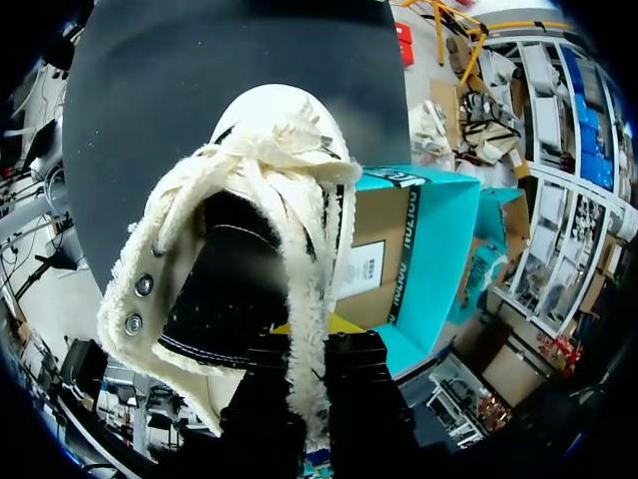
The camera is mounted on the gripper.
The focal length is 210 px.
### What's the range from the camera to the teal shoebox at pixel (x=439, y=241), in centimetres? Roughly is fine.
34 centimetres.

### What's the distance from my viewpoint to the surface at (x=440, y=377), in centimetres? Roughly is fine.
246 centimetres.

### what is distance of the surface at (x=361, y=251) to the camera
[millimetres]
402 millimetres.

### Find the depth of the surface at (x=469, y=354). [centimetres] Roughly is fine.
239 centimetres.

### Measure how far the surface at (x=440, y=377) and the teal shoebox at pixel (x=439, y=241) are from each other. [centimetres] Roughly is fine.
353 centimetres.

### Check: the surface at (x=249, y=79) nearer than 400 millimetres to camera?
Yes.

